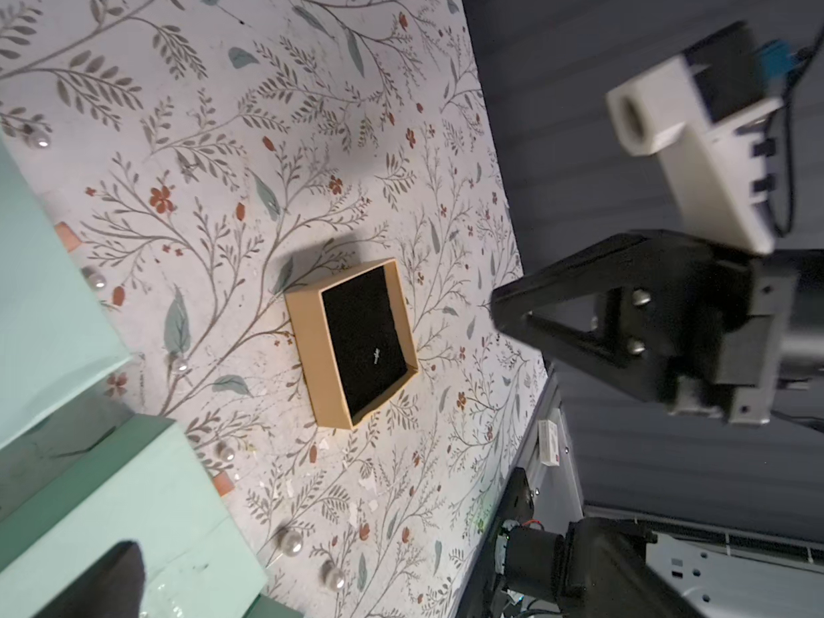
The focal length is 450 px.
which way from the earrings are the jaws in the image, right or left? right
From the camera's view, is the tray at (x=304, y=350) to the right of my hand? no
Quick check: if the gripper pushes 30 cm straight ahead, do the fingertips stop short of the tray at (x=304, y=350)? no
